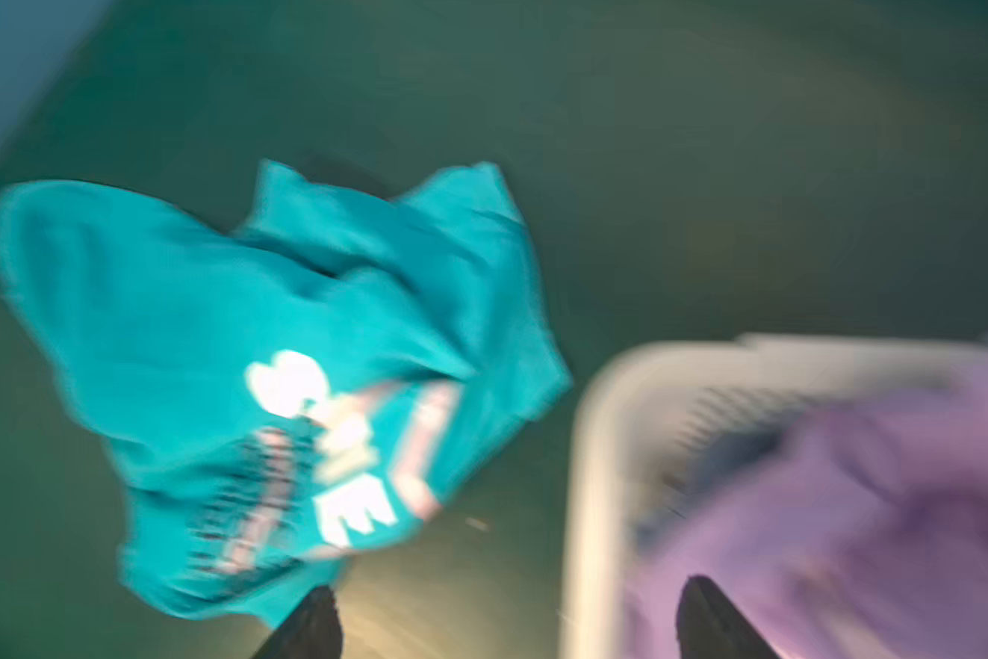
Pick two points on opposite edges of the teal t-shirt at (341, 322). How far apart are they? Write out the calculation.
Physical size ≈ 27.2 cm
Edges: (88, 429), (530, 244)
Size in pixels = √((530 − 88)² + (429 − 244)²) = 479 px
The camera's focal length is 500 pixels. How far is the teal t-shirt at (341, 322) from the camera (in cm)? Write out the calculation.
Depth = focal length × physical size ÷ size in pixels = 500 × 27.2 ÷ 479 = 28.4 cm
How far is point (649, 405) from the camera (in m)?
0.201
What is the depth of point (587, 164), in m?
0.337
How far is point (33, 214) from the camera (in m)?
0.336
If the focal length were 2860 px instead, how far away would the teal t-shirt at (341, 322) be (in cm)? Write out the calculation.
Depth = focal length × physical size ÷ size in pixels = 2860 × 27.2 ÷ 479 = 162.4 cm
